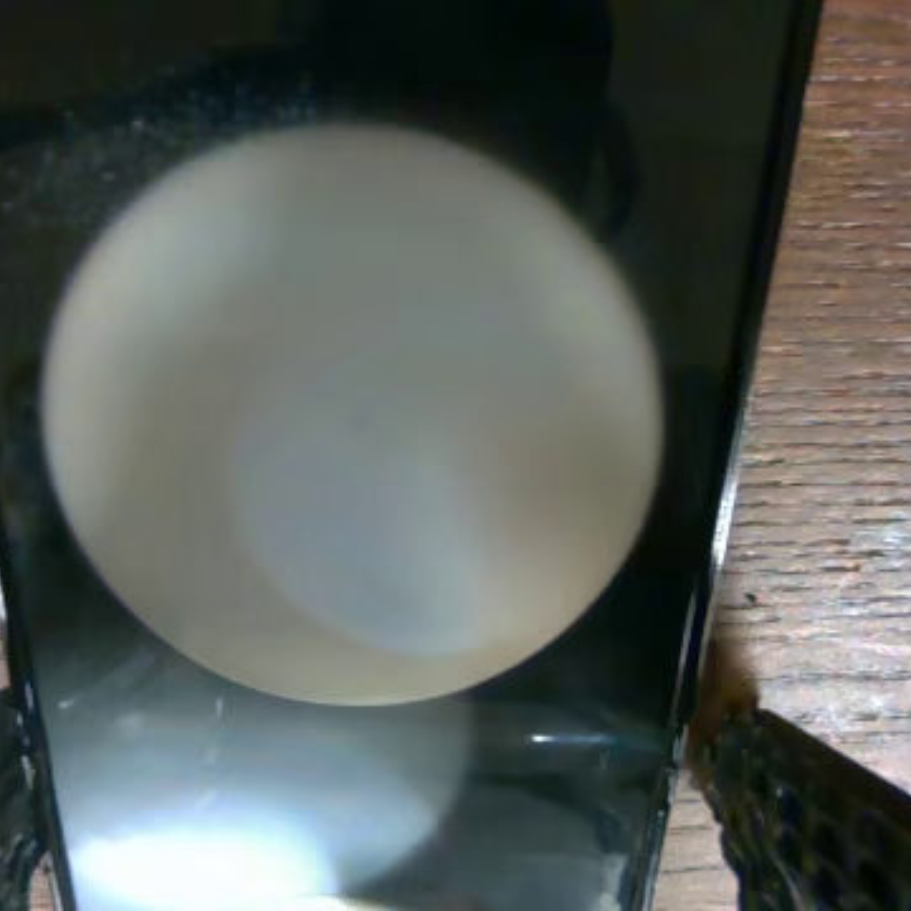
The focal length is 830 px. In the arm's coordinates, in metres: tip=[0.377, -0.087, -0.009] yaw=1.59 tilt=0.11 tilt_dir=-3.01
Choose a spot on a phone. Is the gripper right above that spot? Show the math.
Phone: at (236, 798)
Going straight down, the gripper lands at: (390, 747)
Gap right in the image: about -0.017 m
Gap up in the image: about -0.003 m
Image right, in the arm's axes = (cos(yaw), sin(yaw)) = (cos(1.59), sin(1.59)) = (-0.019, 1.000)
Image up, in the arm's axes = (-sin(yaw), cos(yaw)) = (-1.000, -0.019)
Move = gap right * image right + gap up * image up = -0.017 * (-0.019, 1.000) + (-0.003) * (-1.000, -0.019) = (0.003, -0.017) m
New position = tip + move = (0.377, -0.087) + (0.003, -0.017) = (0.380, -0.104) m
Distance to move = sqrt(0.003^2 + (-0.017)^2) = 0.017 m
Lined up (within 0.02 m)? 0.017 < 0.02, so yes
